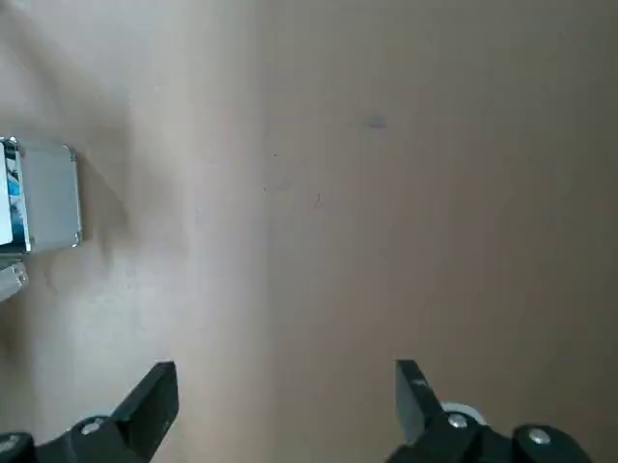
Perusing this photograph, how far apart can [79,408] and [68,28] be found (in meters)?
0.64

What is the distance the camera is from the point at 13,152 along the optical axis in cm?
48.3

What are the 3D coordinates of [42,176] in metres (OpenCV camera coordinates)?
(-0.381, -0.082, 0.529)

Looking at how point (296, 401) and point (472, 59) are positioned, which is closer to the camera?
point (472, 59)

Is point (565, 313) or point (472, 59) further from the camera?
point (565, 313)

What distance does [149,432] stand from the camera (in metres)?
0.12

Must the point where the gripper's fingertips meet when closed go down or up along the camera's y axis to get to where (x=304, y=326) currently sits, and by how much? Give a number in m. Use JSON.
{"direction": "down", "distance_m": 0.100}

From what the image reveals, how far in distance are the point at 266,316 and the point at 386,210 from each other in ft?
0.85

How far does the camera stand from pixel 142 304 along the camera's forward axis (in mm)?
630

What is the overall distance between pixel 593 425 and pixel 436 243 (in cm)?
39.8

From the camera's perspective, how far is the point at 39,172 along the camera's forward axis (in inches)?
20.50

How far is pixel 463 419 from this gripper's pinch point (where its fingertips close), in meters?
0.08

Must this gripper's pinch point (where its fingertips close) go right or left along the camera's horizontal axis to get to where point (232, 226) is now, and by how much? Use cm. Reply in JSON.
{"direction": "left", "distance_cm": 11.7}

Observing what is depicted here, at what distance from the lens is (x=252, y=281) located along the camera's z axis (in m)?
0.61

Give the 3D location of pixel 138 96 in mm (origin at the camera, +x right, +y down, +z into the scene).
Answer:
(-272, -216, 588)

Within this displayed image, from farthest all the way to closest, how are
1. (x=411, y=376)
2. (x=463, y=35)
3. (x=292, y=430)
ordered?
(x=292, y=430)
(x=463, y=35)
(x=411, y=376)

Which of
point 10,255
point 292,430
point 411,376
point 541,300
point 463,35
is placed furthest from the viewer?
point 292,430

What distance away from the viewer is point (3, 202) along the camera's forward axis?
0.47m

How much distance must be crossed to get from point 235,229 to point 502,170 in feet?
1.40

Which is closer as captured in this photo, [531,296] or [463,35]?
[463,35]

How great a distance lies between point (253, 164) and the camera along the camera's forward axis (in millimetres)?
591

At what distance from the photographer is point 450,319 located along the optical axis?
1.980 ft

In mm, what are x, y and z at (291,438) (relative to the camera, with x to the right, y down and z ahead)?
(-33, 355, 641)

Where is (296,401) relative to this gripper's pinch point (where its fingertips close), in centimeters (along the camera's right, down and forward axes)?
(-1.4, 23.2, 47.7)

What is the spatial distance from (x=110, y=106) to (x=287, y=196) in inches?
12.50

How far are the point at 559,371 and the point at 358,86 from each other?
559mm

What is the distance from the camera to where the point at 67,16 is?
0.58m
